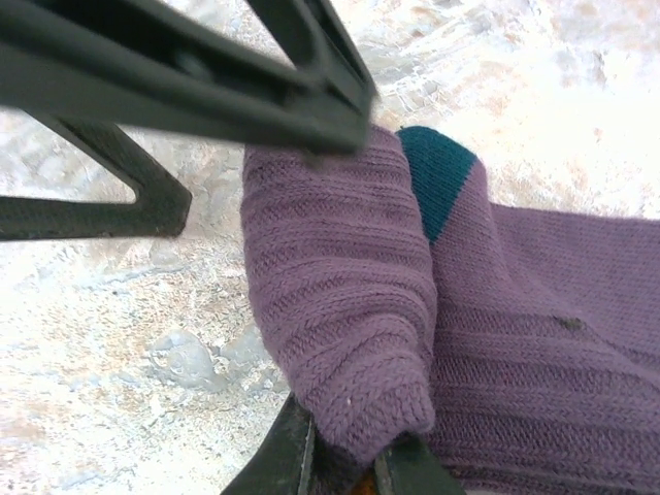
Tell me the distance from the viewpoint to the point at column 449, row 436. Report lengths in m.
That's 0.089 m.
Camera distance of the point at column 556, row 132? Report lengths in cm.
Roughly 14.3 cm.
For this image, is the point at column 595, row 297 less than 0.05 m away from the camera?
Nope
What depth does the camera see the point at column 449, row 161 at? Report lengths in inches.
It's roughly 4.6 in from the lens.
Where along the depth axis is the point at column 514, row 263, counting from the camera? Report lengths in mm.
It's roughly 112 mm from the lens.
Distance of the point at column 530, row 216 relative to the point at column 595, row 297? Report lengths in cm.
Approximately 3.0 cm.
